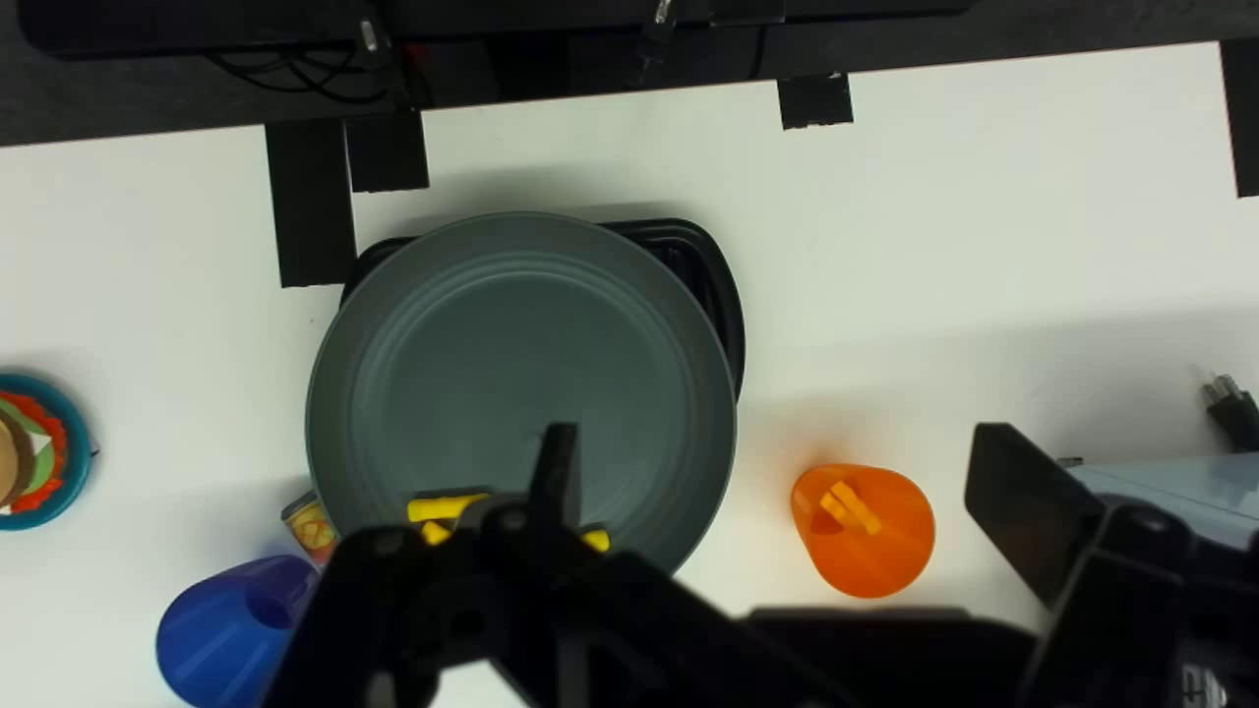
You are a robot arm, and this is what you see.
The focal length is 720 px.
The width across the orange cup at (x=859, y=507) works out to 8 cm.
